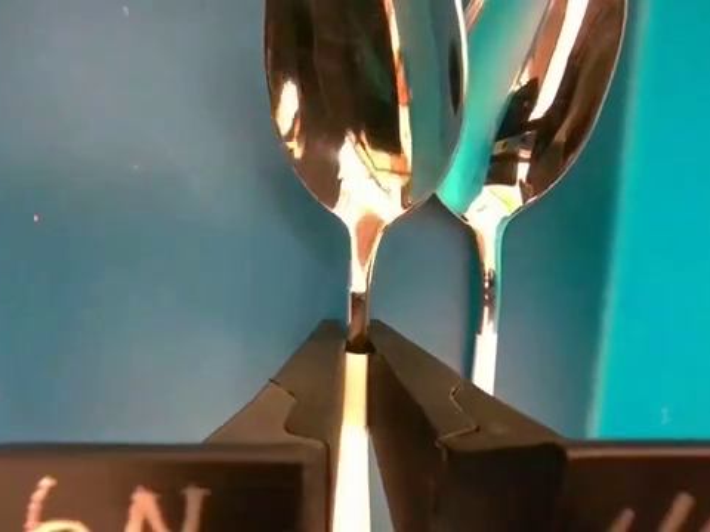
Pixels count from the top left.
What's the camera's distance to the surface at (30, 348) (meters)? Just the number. 0.11
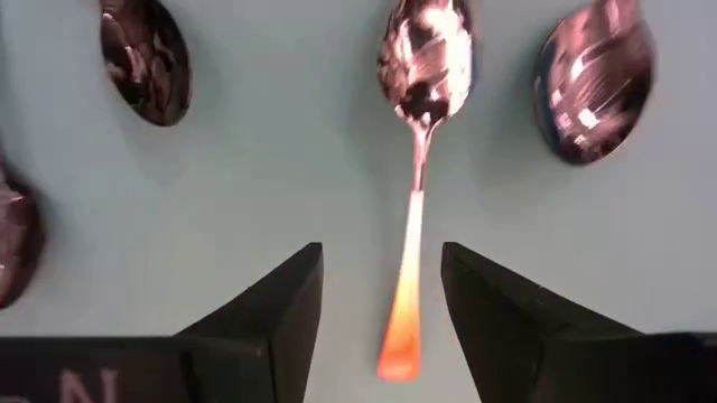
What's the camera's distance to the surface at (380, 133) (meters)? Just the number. 0.14
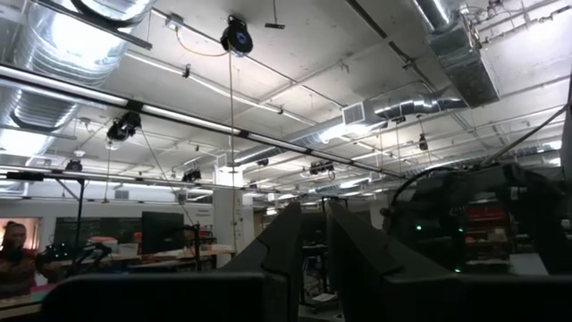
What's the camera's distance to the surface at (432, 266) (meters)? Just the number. 0.06
